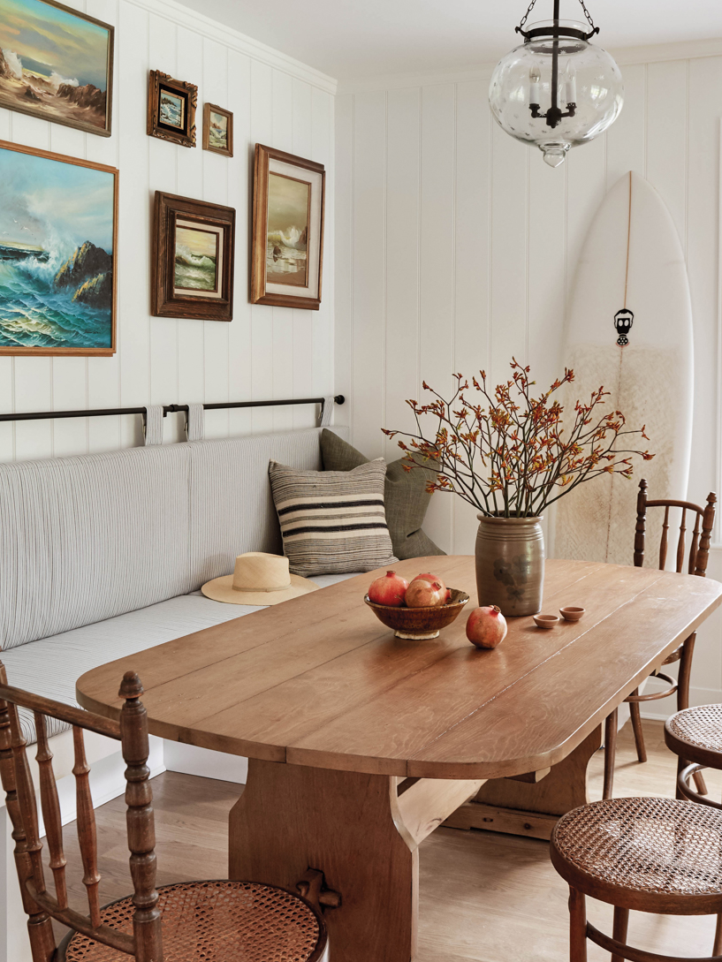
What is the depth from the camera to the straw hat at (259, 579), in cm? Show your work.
Opposite edges: (212, 579), (317, 588)
Physical size parallel to the image plane ≈ 34.2 cm
Size in the image = √((317 - 212)² + (588 - 579)²) = 105 px
Focal length ≈ 1040 px
Depth = focal length · physical size / size in the image = 1040 · 34.2 / 105 = 338.7 cm
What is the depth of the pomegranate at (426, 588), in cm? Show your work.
Opposite edges: (404, 593), (448, 593)
Physical size parallel to the image plane ≈ 8.6 cm
Size in the image = 448 - 404 = 44 px
Depth = focal length · physical size / size in the image = 1040 · 8.6 / 44 = 203.3 cm
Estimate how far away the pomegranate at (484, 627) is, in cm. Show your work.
Opposite edges: (488, 605), (488, 648)
Physical size parallel to the image plane ≈ 8.4 cm
Size in the image = 648 - 605 = 43 px
Depth = focal length · physical size / size in the image = 1040 · 8.4 / 43 = 203.2 cm
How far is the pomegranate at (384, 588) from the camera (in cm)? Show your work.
Opposite edges: (368, 588), (406, 588)
Physical size parallel to the image plane ≈ 7.5 cm
Size in the image = 406 - 368 = 38 px
Depth = focal length · physical size / size in the image = 1040 · 7.5 / 38 = 205.3 cm
